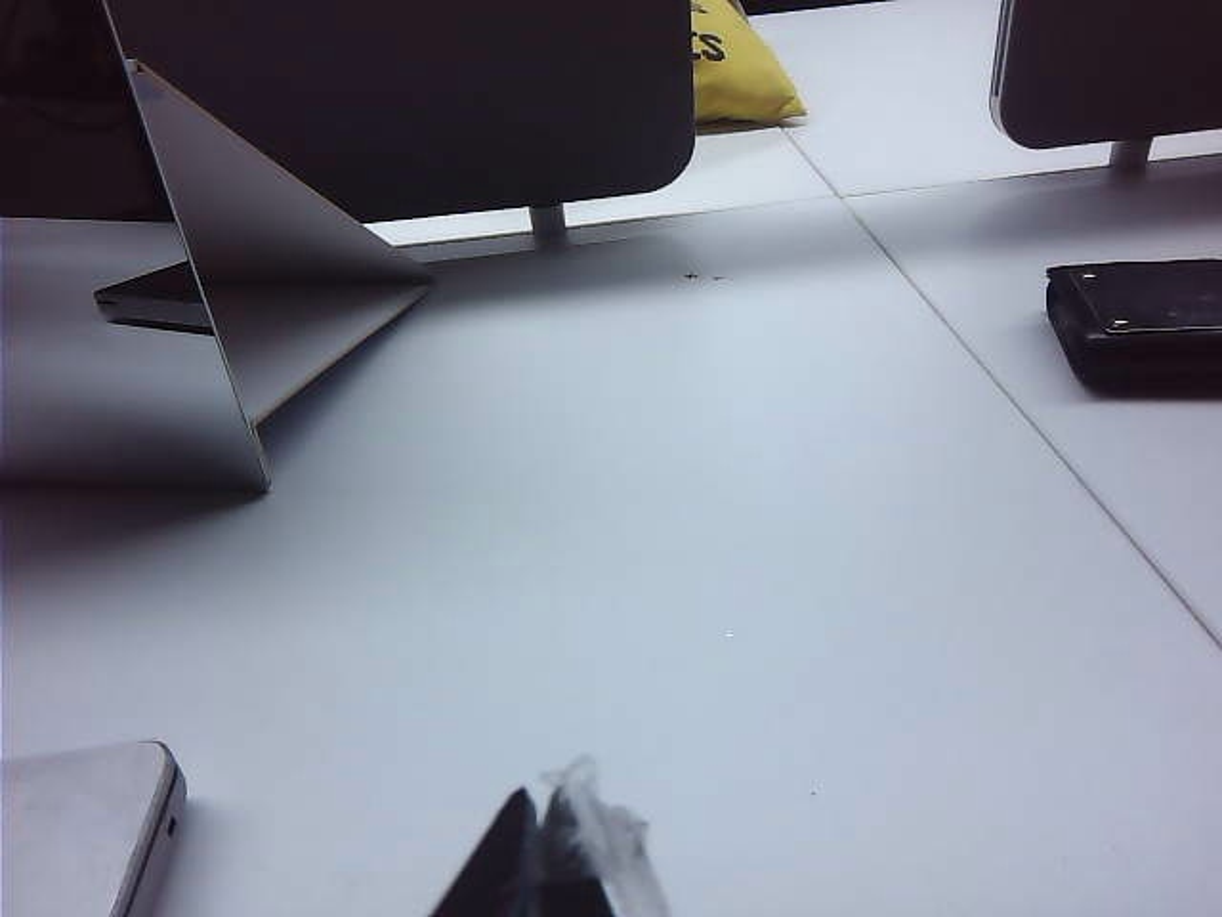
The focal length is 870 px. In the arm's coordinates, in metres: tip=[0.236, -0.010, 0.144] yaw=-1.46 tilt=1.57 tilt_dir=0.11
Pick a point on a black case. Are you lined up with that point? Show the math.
Black case: at (1137, 323)
Spot straight below the gripper: below the picture
Offset right in the picture ≈ 0.220 m
Offset up in the picture ≈ 0.296 m
Picture right, in the arm's axes = (cos(yaw), sin(yaw)) = (cos(-1.46), sin(-1.46)) = (0.111, -0.994)
Picture up, in the arm's axes = (-sin(yaw), cos(yaw)) = (0.994, 0.111)
Move = offset right · picture right + offset up · picture up = 0.220 · (0.111, -0.994) + 0.296 · (0.994, 0.111) = (0.319, -0.186) m
Goal = tip + move = (0.236, -0.010) + (0.319, -0.186) = (0.555, -0.196) m
Length of the move = √(0.319² + (-0.186)²) = 0.369 m
Lined up (within 0.02 m)? 0.369 ≥ 0.02, so no
